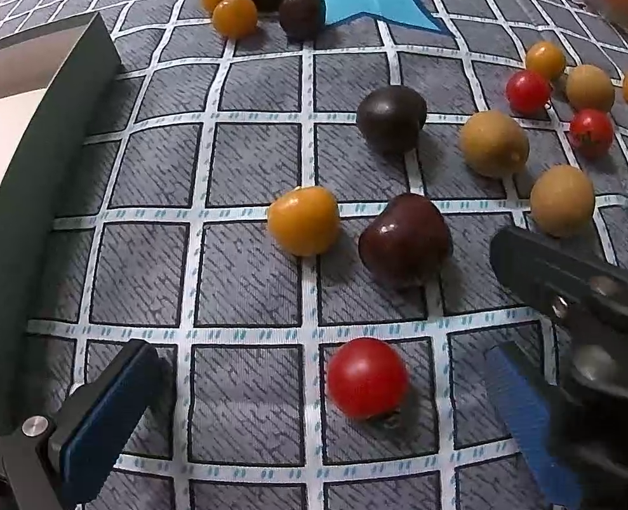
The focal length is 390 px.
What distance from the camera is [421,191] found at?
0.136 m

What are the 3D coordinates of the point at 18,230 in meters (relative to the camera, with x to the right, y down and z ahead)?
(-0.106, -0.007, 0.111)

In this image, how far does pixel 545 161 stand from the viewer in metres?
0.142

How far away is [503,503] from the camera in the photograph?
0.305 ft

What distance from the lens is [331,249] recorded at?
128 mm

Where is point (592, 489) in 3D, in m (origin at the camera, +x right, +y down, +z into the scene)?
(0.051, 0.045, 0.050)

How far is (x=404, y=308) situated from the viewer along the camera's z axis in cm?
12.0

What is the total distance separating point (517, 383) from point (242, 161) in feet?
0.388

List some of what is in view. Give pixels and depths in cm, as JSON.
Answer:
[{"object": "red tomato", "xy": [368, 385], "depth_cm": 9.5}]

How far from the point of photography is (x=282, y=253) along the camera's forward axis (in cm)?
12.8

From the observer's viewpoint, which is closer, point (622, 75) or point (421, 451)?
point (421, 451)

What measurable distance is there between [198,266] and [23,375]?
81 mm

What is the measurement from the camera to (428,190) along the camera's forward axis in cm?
13.6

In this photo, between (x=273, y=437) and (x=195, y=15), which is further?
(x=195, y=15)

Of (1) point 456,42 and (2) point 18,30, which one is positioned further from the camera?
(2) point 18,30

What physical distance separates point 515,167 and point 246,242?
100 mm

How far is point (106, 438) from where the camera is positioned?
7.6 cm

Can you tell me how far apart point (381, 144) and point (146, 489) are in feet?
0.459
